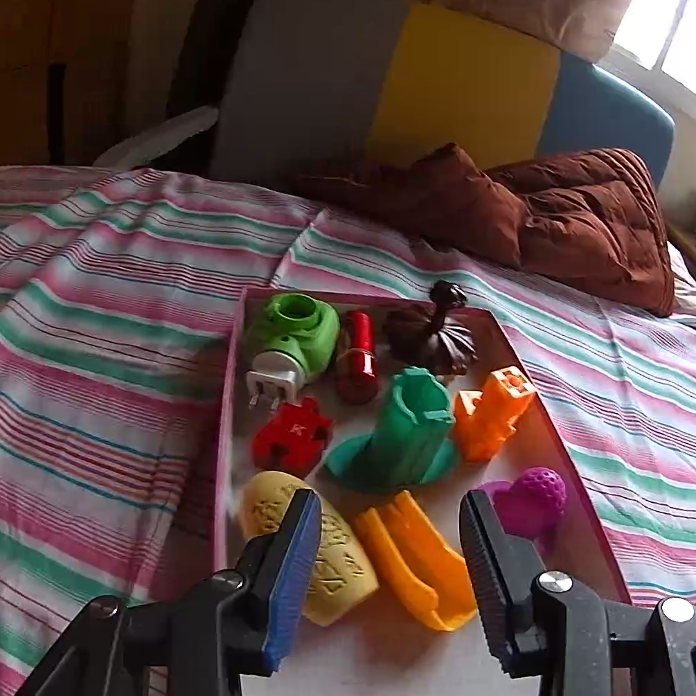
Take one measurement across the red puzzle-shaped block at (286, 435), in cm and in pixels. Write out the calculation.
True size: about 3.4 cm
Edges: (269, 419), (317, 463)
Size in the image = sqrt((317 - 269)^2 + (463 - 419)^2) = 65 px
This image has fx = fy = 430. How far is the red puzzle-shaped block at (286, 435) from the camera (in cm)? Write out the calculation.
Depth = focal length * true size / size in the image = 430 * 3.4 / 65 = 22.5 cm
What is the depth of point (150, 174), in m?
0.422
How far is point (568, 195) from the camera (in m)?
0.555
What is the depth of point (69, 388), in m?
0.214
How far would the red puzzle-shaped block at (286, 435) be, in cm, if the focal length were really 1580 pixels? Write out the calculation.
Depth = focal length * true size / size in the image = 1580 * 3.4 / 65 = 82.6 cm
